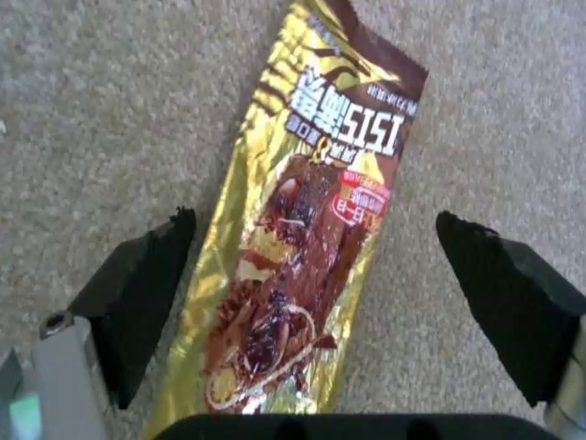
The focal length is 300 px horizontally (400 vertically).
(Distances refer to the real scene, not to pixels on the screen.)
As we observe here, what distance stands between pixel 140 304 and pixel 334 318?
0.076m

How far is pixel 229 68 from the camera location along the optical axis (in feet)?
0.426

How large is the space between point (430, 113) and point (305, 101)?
0.080 m

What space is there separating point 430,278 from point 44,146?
6.93 inches

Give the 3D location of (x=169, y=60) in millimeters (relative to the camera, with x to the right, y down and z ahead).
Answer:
(-51, -49, 122)

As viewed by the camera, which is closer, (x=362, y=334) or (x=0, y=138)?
(x=0, y=138)

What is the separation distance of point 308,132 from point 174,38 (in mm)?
63

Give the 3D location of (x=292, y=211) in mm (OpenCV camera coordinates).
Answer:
(-1, -3, 124)

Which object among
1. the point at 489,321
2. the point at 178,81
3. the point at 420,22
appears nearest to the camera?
the point at 489,321

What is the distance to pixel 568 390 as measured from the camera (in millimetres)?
72

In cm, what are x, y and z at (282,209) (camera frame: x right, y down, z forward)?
(-0.5, -0.4, 12.3)

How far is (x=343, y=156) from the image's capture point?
5.28 inches

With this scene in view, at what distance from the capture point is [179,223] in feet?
0.359

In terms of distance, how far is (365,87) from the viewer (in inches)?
5.54

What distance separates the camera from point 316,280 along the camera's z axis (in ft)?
0.410

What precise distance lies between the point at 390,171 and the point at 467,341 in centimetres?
8.8

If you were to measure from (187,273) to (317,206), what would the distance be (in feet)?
0.189

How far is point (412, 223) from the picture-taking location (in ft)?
0.517

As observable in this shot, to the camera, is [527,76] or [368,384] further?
[527,76]

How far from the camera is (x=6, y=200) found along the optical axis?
0.330 feet

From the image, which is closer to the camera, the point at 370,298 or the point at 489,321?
the point at 489,321

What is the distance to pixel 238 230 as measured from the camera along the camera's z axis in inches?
4.65

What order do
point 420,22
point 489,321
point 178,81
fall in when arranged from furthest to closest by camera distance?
point 420,22 > point 178,81 > point 489,321
